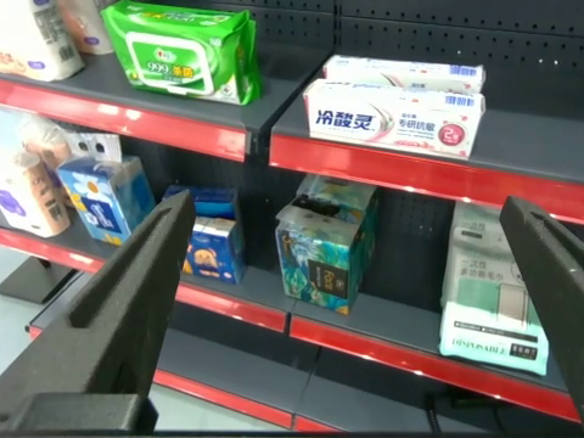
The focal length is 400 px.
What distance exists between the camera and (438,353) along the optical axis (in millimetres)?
637

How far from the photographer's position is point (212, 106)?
0.52 m

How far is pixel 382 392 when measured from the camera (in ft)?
3.00

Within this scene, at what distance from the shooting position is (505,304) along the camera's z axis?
625 mm

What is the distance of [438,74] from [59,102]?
0.50m

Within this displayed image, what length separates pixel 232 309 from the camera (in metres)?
0.74

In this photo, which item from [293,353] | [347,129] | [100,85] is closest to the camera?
[347,129]

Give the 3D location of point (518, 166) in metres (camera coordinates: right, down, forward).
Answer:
(0.236, -0.055, 0.398)

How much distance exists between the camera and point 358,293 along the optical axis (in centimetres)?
73.1

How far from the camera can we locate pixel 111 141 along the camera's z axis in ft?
2.48

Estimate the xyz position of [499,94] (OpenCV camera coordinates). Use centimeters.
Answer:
(28.1, -16.9, 52.3)

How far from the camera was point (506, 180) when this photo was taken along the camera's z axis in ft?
1.31

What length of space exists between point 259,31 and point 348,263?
42.0 cm

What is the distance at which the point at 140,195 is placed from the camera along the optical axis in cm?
80.7

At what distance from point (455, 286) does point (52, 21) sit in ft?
2.32

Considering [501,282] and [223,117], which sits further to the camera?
[501,282]

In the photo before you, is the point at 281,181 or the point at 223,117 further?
the point at 281,181

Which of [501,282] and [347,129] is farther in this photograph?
[501,282]

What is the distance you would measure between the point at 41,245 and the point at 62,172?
7.87 inches

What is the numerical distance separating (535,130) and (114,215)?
0.70m

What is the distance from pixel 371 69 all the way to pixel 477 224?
0.39 metres

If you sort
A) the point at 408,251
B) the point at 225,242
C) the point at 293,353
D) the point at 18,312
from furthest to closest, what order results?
the point at 18,312
the point at 293,353
the point at 408,251
the point at 225,242

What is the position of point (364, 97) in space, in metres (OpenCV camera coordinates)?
(0.076, -0.126, 0.415)
